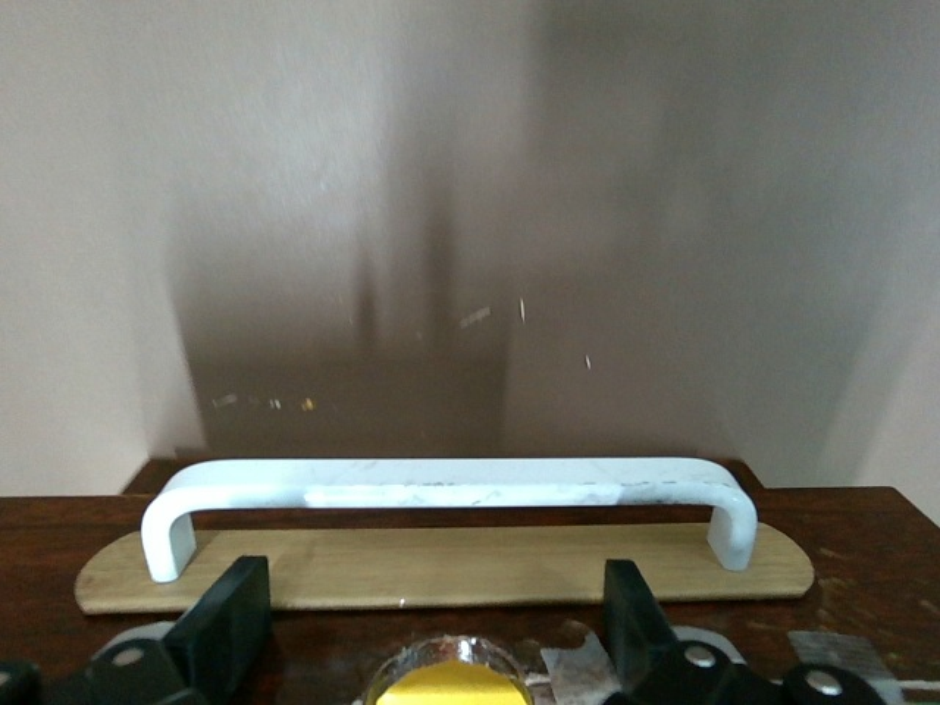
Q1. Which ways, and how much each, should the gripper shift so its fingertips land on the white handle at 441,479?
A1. right by 0.000 meters; up by 0.024 meters; forward by 0.012 meters

